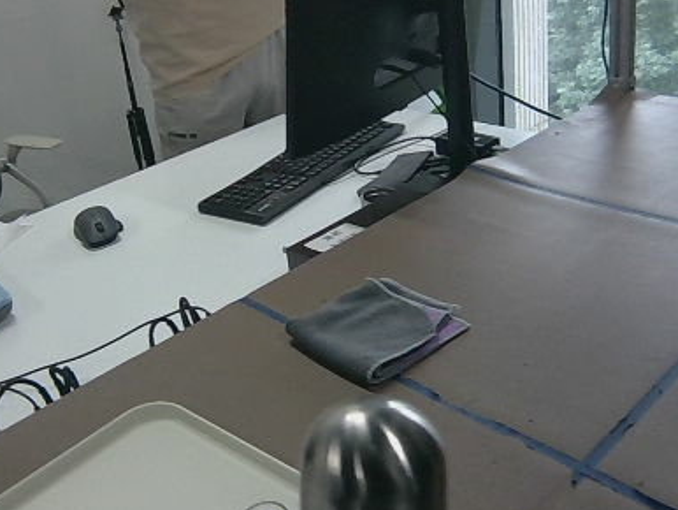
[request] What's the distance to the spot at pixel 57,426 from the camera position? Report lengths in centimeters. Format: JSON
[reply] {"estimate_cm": 70.0}
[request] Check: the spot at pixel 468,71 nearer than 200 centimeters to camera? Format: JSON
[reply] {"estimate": true}
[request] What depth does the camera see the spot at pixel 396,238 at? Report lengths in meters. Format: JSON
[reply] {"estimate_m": 0.947}
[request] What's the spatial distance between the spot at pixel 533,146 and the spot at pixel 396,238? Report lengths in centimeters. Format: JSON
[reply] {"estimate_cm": 32.5}
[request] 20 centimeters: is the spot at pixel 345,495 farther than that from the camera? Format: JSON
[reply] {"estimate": false}
